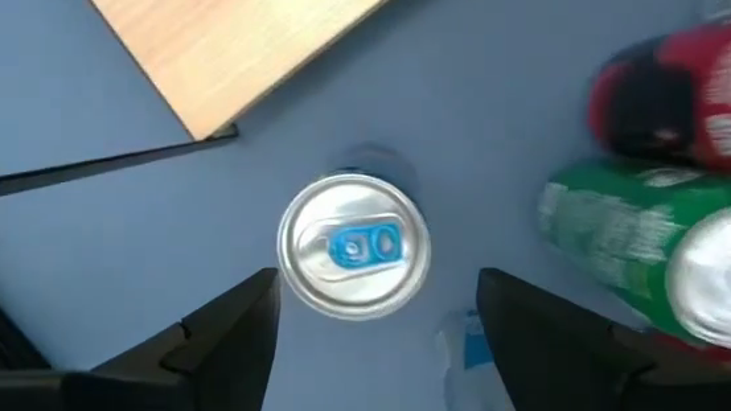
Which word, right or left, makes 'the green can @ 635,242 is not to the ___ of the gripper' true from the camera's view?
Left.
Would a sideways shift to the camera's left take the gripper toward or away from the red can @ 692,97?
Away from.
